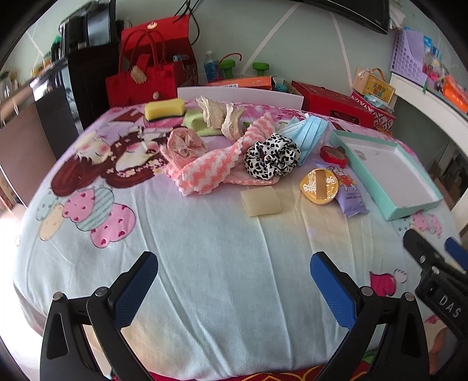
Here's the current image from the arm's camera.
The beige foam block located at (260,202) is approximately 4 cm in width.
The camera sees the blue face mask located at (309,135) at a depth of 25 cm.
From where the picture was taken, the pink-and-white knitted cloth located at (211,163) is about 21 cm away.
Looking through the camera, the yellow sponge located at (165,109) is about 35 cm away.
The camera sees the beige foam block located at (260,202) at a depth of 20 cm.
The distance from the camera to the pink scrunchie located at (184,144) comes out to 23 cm.
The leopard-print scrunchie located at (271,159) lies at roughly 22 cm from the camera.
